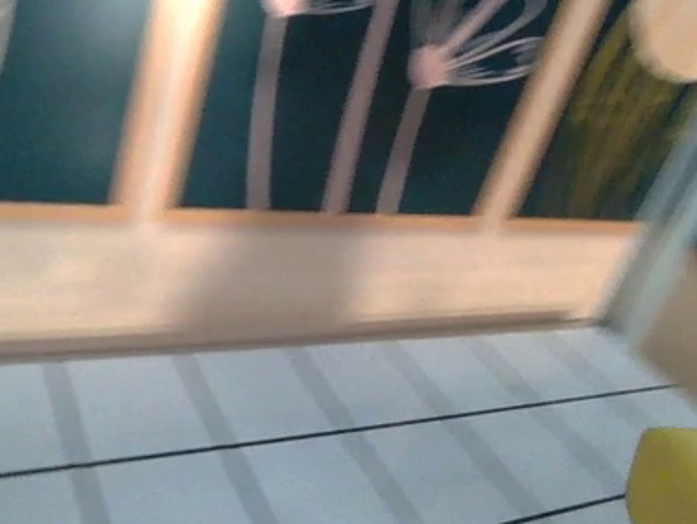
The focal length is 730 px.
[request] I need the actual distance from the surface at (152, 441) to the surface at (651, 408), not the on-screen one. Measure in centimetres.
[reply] 48.3 centimetres
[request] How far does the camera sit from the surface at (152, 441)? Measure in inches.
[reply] 18.9 inches
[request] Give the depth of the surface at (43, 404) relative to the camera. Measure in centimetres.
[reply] 47.4 centimetres
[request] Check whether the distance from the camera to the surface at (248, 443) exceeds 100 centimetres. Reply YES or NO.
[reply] NO
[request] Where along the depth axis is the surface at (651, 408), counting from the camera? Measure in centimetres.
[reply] 73.3 centimetres
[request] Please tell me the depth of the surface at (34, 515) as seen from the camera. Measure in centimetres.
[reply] 40.3 centimetres
